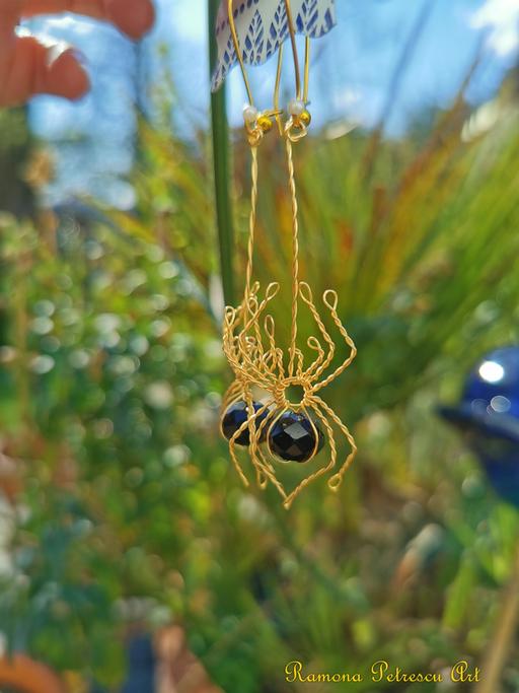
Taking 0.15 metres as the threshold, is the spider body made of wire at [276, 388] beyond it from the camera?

Yep.

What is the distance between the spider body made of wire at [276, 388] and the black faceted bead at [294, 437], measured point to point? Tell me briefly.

It comes to 0.011 metres.

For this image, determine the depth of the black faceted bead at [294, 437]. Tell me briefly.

Roughly 0.221 metres.

